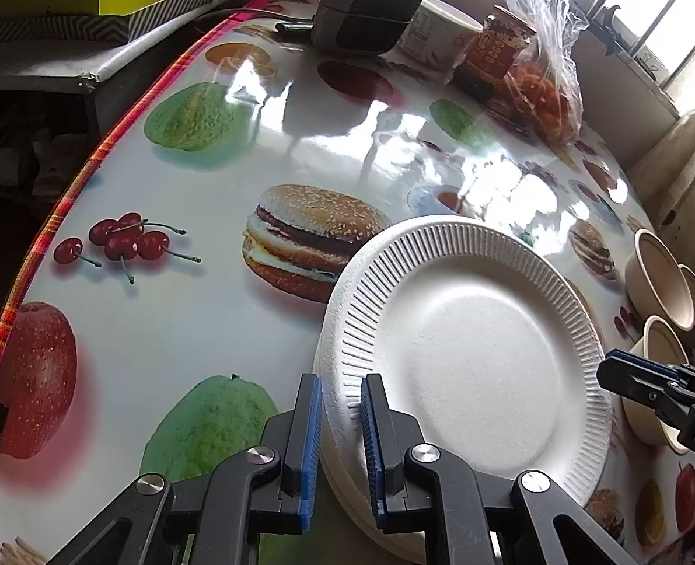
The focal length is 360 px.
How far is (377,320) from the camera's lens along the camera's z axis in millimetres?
147

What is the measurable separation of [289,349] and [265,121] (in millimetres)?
178

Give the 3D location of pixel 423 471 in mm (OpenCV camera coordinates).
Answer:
(17, 43, 72)

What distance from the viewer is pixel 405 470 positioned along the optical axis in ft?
0.24

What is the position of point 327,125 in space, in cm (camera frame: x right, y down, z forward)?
(-1.6, -12.6, 26.9)

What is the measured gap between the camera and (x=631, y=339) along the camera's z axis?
0.28 meters

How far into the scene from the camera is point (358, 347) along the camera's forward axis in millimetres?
137

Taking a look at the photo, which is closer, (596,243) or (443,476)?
(443,476)

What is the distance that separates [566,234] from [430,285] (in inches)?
9.64

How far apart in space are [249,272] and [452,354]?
110mm

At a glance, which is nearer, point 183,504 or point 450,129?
point 183,504

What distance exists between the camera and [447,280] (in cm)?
17.3

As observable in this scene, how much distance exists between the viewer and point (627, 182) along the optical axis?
512 mm

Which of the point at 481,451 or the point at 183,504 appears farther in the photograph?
the point at 481,451

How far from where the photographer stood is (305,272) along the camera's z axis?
0.20 metres

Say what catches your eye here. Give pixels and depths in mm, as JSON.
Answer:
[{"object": "white ribbed paper plate", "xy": [463, 358], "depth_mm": 157}, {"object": "dark heater", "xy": [369, 2], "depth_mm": 284}, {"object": "jar", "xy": [495, 54], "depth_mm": 363}, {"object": "white cup", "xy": [433, 37], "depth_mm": 387}]

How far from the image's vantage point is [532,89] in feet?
1.36
